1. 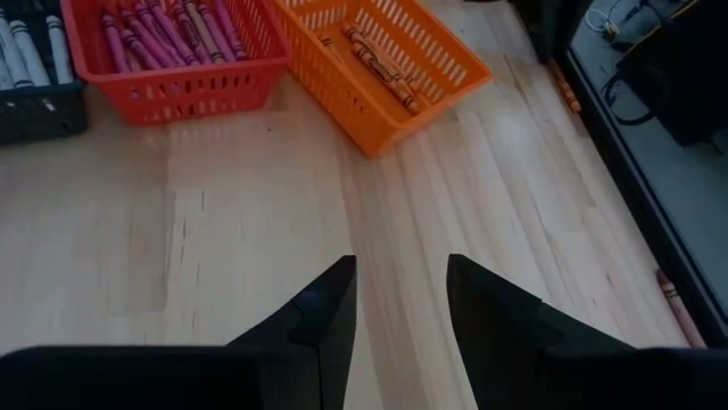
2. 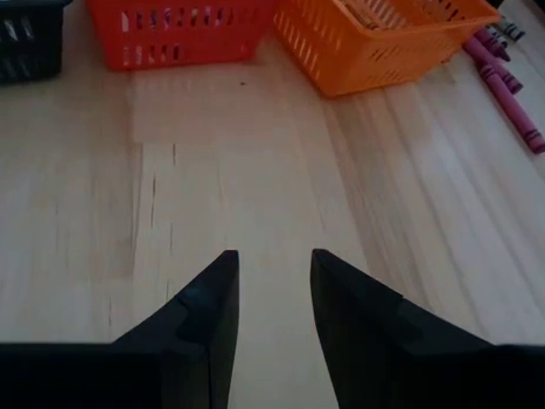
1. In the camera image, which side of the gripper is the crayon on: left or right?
Right
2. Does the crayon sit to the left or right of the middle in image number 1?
Left
